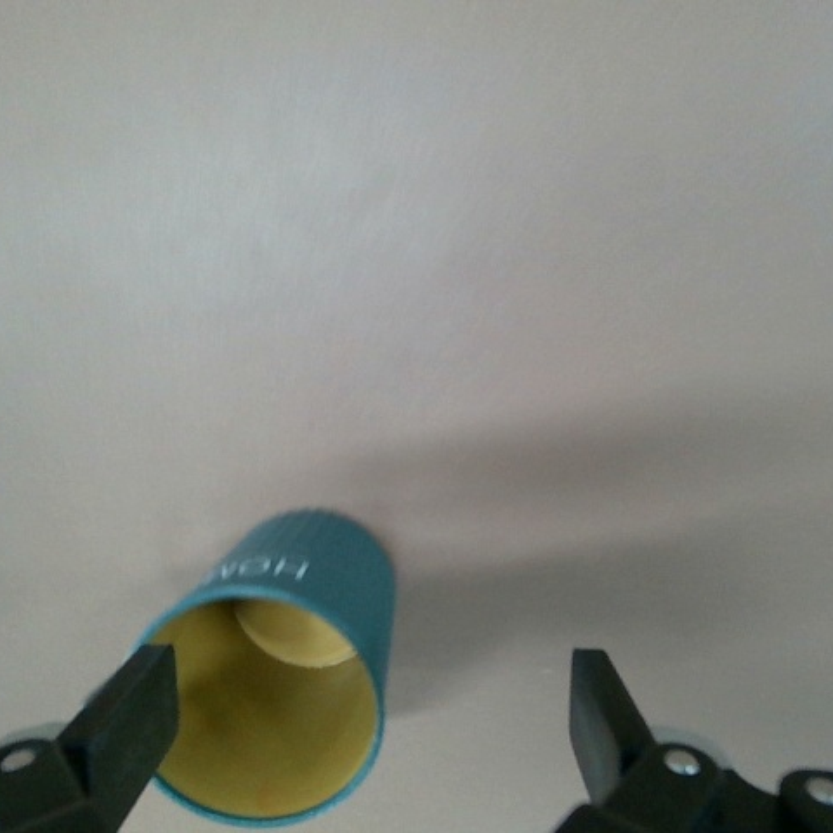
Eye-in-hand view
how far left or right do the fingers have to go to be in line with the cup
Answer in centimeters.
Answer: My estimate is 5.2 cm to the left.
